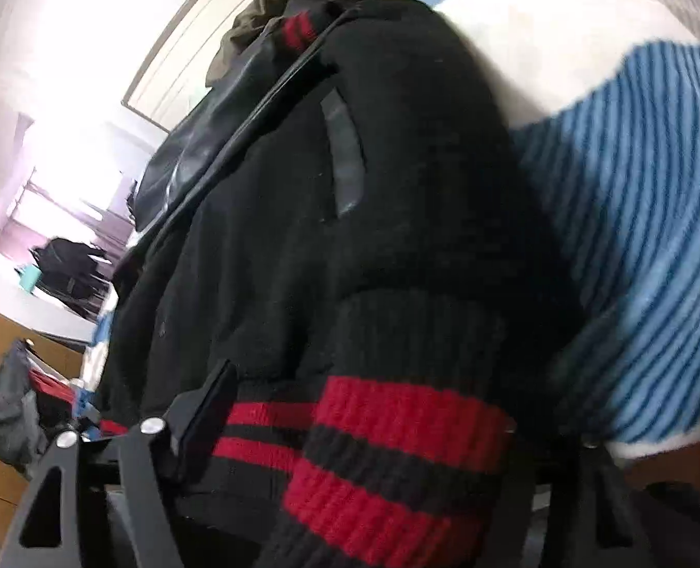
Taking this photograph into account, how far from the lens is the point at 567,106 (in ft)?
0.27

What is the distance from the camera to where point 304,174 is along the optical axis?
0.17m

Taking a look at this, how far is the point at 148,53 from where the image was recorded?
1276 millimetres

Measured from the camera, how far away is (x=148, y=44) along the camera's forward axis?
1.24 meters

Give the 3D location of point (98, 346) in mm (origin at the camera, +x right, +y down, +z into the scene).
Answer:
(-759, 195, 721)

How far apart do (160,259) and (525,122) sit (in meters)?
0.35

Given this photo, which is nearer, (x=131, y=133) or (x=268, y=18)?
(x=268, y=18)

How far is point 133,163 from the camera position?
6.502 ft

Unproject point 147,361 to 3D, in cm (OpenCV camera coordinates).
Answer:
(-17.8, 7.0, 23.1)

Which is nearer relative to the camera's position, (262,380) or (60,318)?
(262,380)

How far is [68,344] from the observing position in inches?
66.69

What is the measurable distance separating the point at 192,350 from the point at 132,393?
0.10m

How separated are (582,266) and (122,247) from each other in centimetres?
487.9

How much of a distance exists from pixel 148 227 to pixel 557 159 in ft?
1.60

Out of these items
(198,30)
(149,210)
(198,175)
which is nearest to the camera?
(198,175)

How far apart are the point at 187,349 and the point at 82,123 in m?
2.70

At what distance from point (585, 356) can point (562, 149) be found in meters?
0.07

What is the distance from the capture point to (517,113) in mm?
97

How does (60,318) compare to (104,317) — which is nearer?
(104,317)

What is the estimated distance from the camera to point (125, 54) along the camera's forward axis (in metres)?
1.25

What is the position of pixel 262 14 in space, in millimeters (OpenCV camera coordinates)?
(-162, -534, 433)

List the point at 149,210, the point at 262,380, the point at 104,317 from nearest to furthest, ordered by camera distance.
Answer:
the point at 262,380 < the point at 149,210 < the point at 104,317

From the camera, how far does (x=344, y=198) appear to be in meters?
0.14
